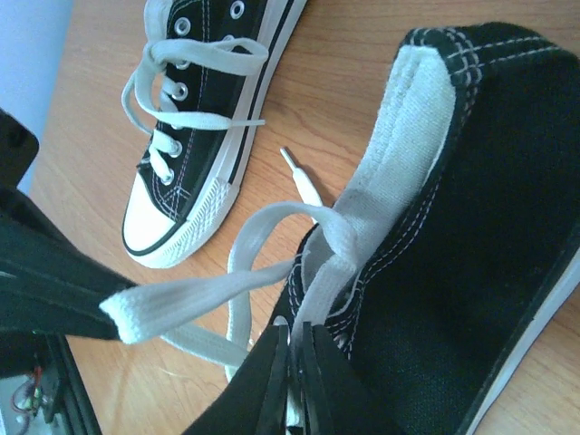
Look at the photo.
> Suppose another picture is butted against this photo's right edge. Is the white sole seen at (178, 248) nearer that shared border than the opposite edge?
No
> Sharing only one half of the picture, right or left, which half would mostly show the metal eyelet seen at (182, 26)?
Left
> To centre the white sole in a zoomed-in view, which direction should the image itself be dragged, right or left?
Right
